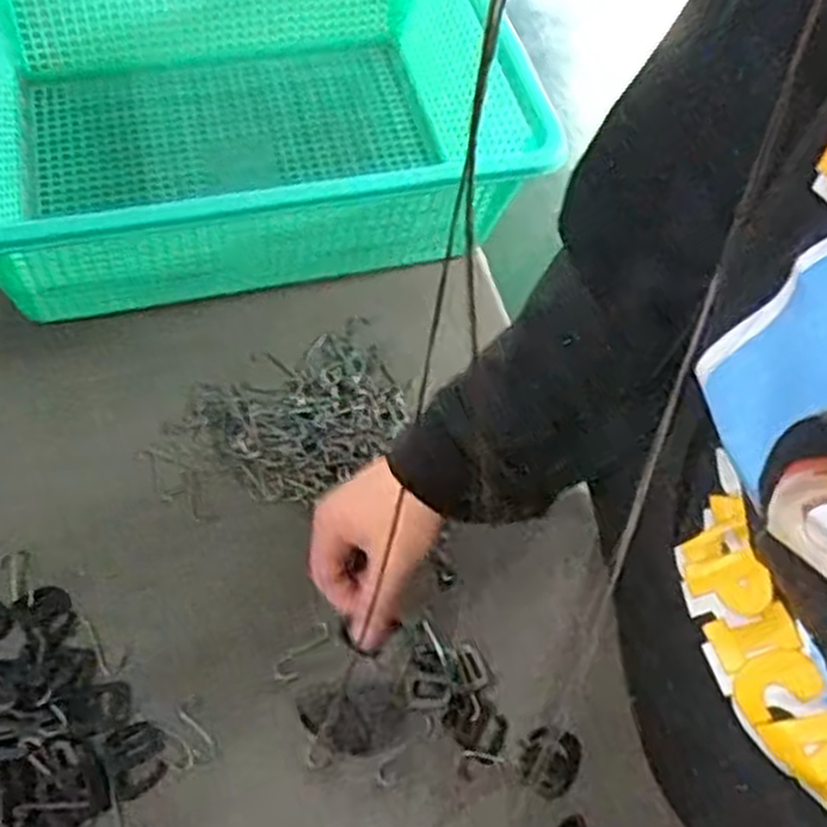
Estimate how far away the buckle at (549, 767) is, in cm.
47.7
